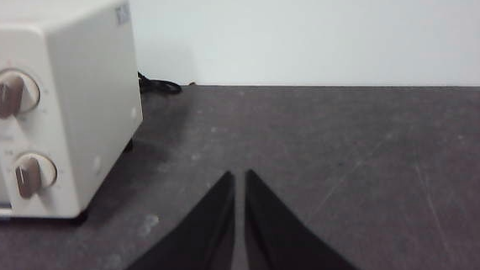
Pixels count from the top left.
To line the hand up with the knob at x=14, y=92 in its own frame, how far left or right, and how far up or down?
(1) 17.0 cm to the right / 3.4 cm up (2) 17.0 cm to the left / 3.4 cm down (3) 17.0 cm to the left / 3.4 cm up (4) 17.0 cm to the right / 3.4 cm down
(2)
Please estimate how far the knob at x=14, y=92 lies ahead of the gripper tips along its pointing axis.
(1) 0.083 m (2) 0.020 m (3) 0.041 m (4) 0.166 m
(4)
